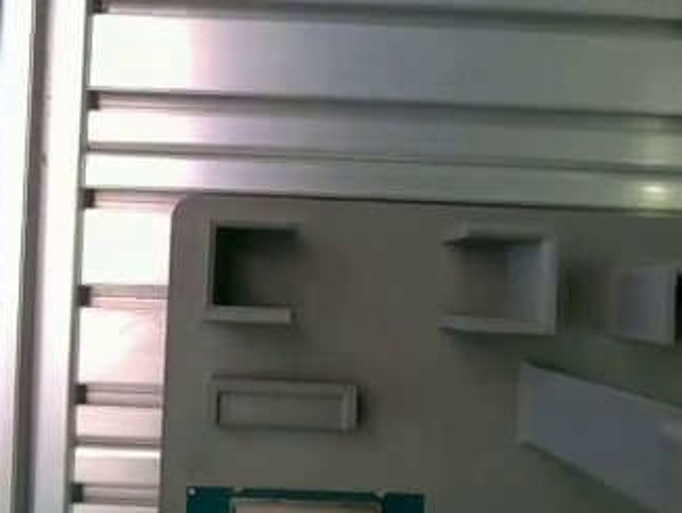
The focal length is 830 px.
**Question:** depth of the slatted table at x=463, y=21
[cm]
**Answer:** 34.8 cm

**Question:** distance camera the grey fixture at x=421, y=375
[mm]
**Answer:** 335 mm

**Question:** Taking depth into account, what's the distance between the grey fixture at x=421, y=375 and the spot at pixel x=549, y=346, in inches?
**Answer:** 2.1 in

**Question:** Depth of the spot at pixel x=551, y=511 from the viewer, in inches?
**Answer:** 13.4 in

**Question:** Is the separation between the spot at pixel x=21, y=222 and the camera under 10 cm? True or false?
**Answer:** false

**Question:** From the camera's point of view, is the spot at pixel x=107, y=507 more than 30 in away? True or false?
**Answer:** false

